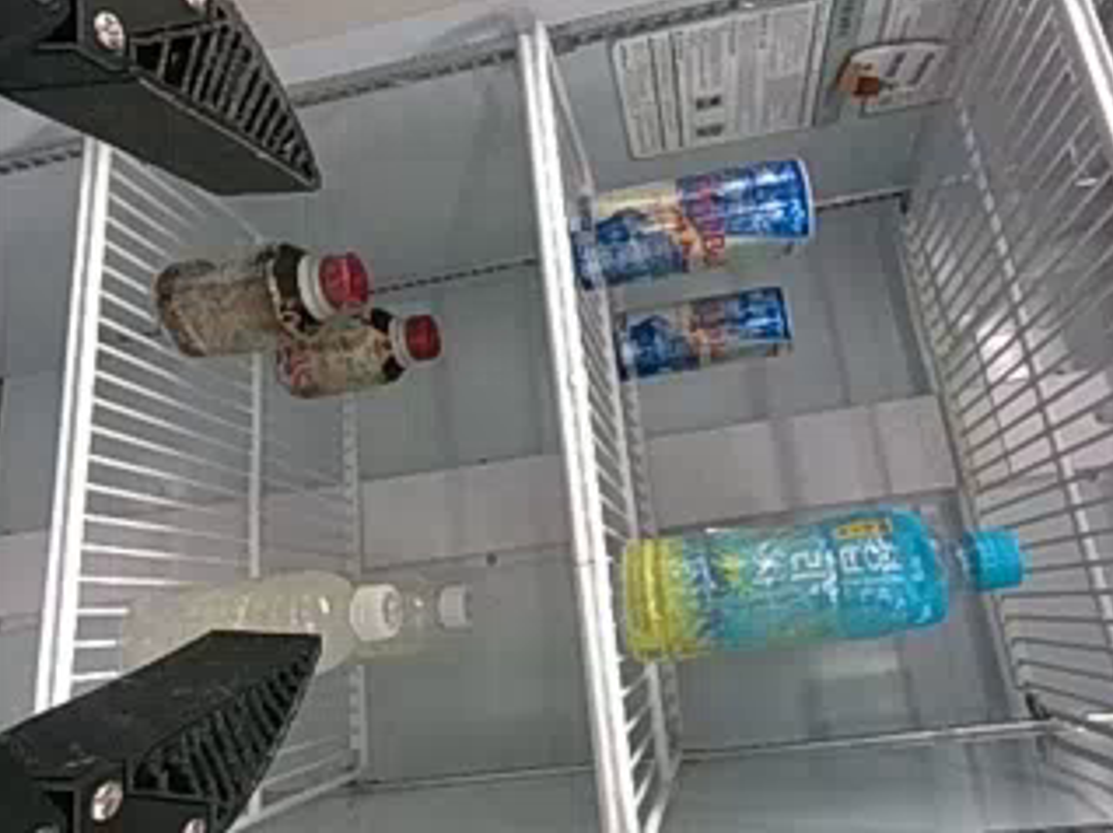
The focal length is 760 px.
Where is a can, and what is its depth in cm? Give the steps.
Position in the image: (694, 334)
Endpoints: (697, 303), (708, 365)
Span in pixels = sqrt((708 - 697)^2 + (365 - 303)^2) = 63 px
True span ≈ 4.6 cm
Depth = focal length * true span / span in pixels = 760 * 4.6 / 63 = 55.5 cm
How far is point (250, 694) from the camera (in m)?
0.14
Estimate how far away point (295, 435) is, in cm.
74.0
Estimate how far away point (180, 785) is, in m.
0.12
